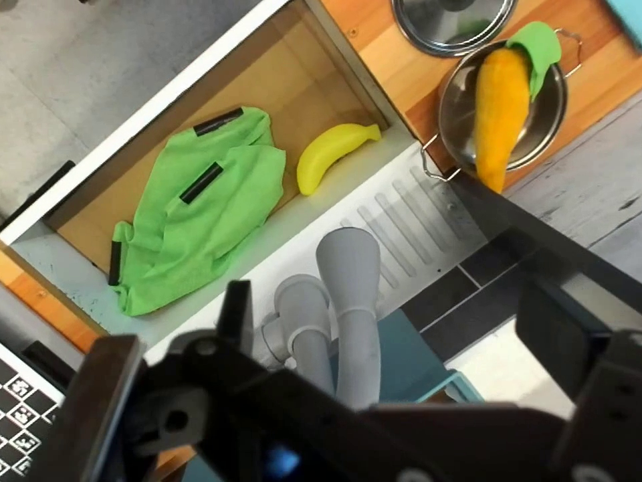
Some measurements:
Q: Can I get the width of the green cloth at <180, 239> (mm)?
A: 114
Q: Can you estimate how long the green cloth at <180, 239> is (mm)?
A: 248
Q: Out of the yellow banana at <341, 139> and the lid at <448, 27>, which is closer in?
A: lid
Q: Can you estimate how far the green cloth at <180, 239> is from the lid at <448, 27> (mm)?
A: 311
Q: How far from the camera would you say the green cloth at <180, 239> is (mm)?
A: 499
